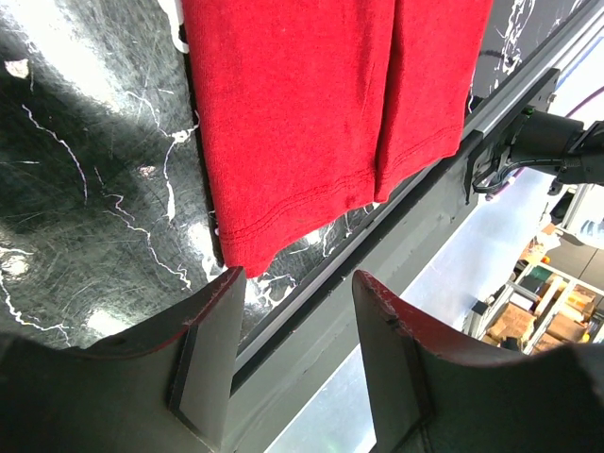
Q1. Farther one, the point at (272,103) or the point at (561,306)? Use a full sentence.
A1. Comparing the point at (272,103) with the point at (561,306), the object at greater depth is the point at (561,306).

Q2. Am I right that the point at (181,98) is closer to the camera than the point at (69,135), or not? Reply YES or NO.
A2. NO

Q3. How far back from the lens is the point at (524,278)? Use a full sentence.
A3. The image puts the point at (524,278) at a depth of 3253 millimetres.

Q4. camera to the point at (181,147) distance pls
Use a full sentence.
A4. The camera is separated from the point at (181,147) by 159 millimetres.

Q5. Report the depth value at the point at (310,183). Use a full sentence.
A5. The distance between the lens and the point at (310,183) is 219 millimetres.

